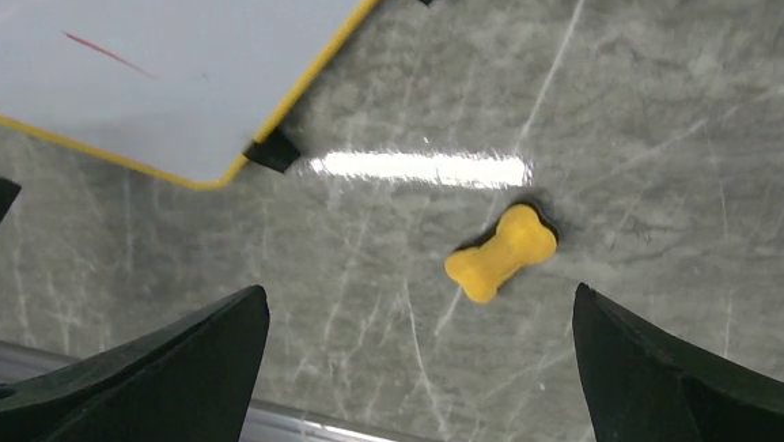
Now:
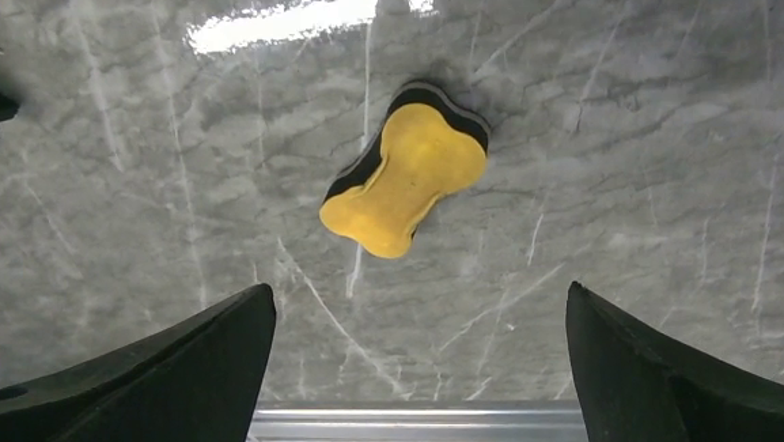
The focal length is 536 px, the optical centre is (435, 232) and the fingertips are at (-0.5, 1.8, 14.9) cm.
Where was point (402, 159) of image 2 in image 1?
[507, 236]
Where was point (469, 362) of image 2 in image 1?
[504, 413]
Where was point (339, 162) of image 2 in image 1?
[464, 235]
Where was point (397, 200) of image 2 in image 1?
[497, 262]
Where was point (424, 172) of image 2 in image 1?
[518, 246]
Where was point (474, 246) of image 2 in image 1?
[532, 314]
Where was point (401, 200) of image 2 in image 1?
[499, 262]
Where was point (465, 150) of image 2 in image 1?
[545, 238]
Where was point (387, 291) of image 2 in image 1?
[463, 336]
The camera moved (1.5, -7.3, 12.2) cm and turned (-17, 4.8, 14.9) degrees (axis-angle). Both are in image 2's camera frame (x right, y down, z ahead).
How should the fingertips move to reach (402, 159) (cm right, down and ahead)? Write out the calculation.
In image 1: (507, 236)
Lens distortion: small
Without the rotation = (507, 236) rotated by (17, -4.8, -14.9) degrees = (441, 61)
Parallax in y = 61 − 159 = -98 px
Pixels from centre = 61 − 232 = -171 px
Depth = (focal length × move down − pixels from centre × move ahead) ÷ parallax = (536 × (-7.3) − (-171) × 12.2) ÷ (-98) = (-3912.8 − (-2086.2)) ÷ (-98) = -1826.6 ÷ (-98) = 18.6 cm
Right of the camera = (x − centre x) × depth ÷ focal length = (402 − 435) × 18.6 ÷ 536 = -1.1 cm
Down from the camera = (y − centre y) × depth ÷ focal length = (159 − 232) × 18.6 ÷ 536 = -2.5 cm
From the fingertips = (right, down, depth) − fingertips = (-1.1, -2.5, 18.6) − (-0.5, 1.8, 14.9) = (-0.6, -4.3, 3.7) cm
Would the fingertips close on that exact spot? no
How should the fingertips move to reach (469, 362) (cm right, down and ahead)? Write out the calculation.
In image 1: (504, 413)
Lens distortion: small
Without the rotation = (504, 413) rotated by (17, -4.8, -14.9) degrees = (478, 232)
Parallax in y = 232 − 362 = -130 px
Pixels from centre = 232 − 232 = 0 px
Depth = (focal length × move down − pixels from centre × move ahead) ÷ parallax = (536 × (-7.3) − 0 × 12.2) ÷ (-130) = (-3912.8 − 0) ÷ (-130) = -3912.8 ÷ (-130) = 30.1 cm
Right of the camera = (x − centre x) × depth ÷ focal length = (469 − 435) × 30.1 ÷ 536 = 1.9 cm
Down from the camera = (y − centre y) × depth ÷ focal length = (362 − 232) × 30.1 ÷ 536 = 7.3 cm
From the fingertips = (right, down, depth) − fingertips = (1.9, 7.3, 30.1) − (-0.5, 1.8, 14.9) = (2.4, 5.5, 15.2) cm
Would the fingertips close on that exact spot? no
